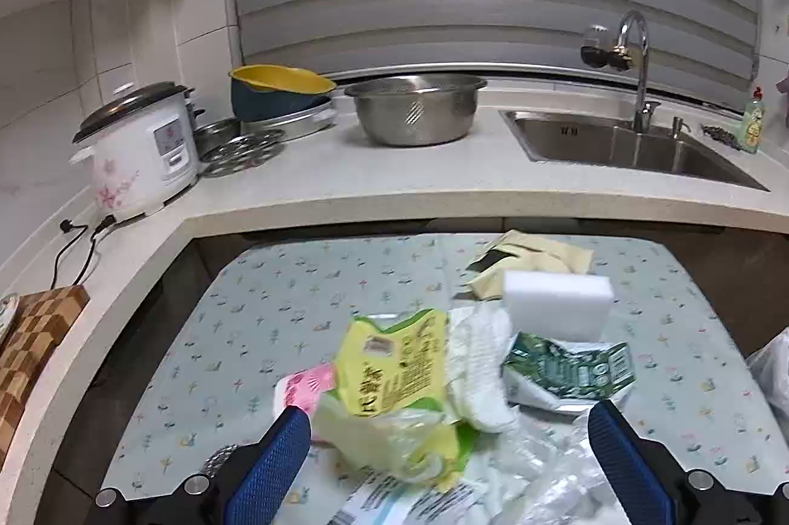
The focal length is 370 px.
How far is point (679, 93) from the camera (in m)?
0.884
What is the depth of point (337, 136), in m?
0.731
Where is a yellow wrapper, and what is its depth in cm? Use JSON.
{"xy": [394, 369], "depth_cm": 24.7}
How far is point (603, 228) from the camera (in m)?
0.512
